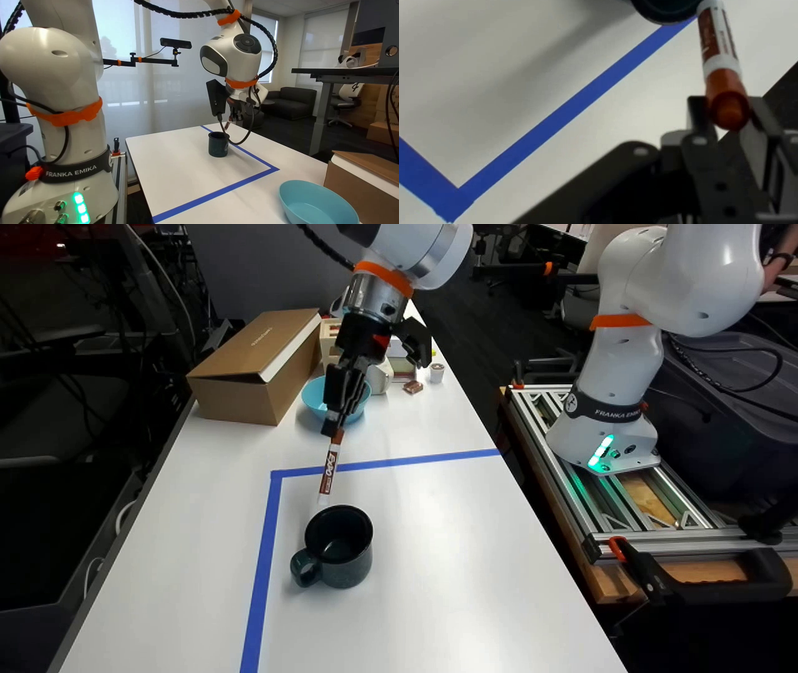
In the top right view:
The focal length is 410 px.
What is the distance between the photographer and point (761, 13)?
49.6 centimetres

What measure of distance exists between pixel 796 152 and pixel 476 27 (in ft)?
0.803

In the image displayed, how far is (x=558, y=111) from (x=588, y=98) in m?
0.032

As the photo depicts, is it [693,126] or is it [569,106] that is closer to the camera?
[693,126]

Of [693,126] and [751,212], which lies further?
[693,126]

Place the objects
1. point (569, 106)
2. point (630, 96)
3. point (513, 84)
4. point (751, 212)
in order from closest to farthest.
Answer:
point (751, 212) < point (513, 84) < point (569, 106) < point (630, 96)

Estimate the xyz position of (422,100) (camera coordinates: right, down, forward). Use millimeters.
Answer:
(-123, -9, 305)

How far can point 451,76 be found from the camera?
0.308 meters

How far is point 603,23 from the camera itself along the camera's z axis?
362mm

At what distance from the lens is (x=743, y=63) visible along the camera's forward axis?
0.525 metres

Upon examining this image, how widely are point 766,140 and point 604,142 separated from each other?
0.313 m

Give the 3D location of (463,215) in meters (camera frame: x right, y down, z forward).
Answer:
(-0.114, 0.088, 0.376)

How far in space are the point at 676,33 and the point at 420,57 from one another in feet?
0.803

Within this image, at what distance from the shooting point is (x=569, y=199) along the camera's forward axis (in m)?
0.103

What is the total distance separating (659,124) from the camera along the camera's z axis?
0.477 m

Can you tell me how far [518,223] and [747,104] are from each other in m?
0.095

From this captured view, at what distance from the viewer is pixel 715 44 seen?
184 millimetres

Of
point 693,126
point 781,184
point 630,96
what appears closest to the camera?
point 781,184

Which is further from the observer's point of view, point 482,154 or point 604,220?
point 482,154

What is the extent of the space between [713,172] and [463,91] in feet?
0.831

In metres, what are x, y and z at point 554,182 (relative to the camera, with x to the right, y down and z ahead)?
(-0.043, 0.069, 0.420)

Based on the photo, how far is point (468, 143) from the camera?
0.344 metres

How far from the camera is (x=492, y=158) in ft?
1.196
